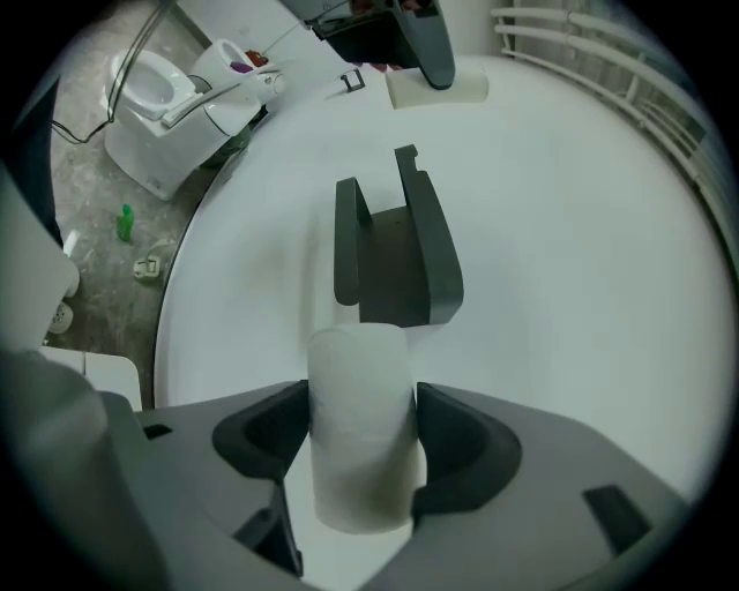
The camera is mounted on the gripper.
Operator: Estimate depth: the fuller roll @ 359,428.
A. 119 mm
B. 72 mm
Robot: B
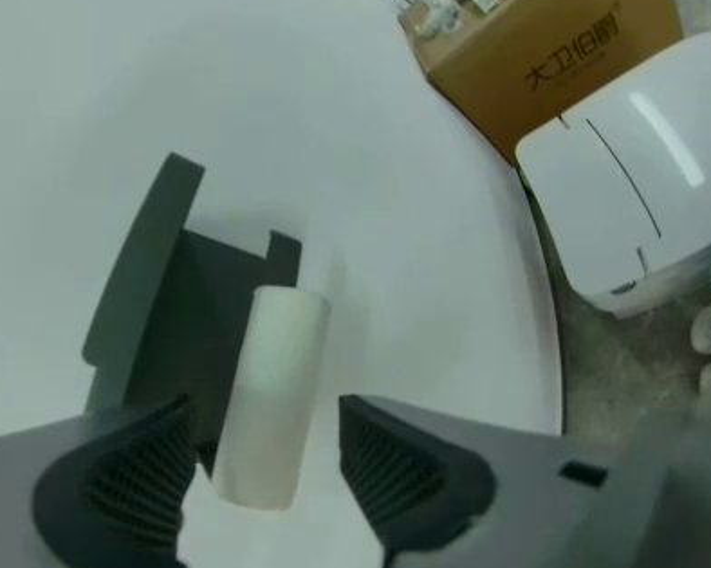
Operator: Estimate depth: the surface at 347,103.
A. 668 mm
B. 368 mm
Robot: B
